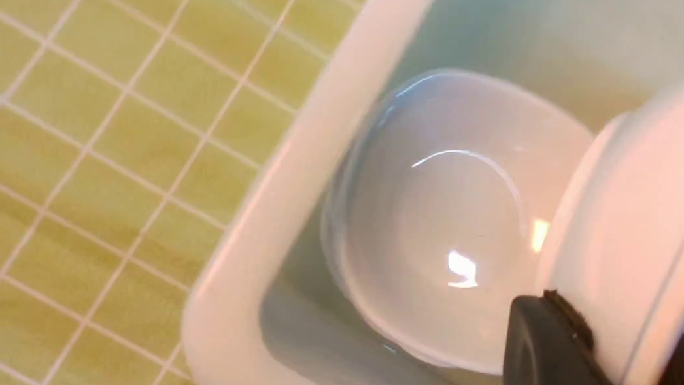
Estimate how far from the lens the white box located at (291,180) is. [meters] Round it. ~0.19 meters
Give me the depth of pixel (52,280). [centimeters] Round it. ~31 centimeters
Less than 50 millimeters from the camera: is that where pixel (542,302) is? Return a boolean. false
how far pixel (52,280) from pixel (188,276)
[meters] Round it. ~0.07 meters
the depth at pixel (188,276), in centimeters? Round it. ~32 centimeters
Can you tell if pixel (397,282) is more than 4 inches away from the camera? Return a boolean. true
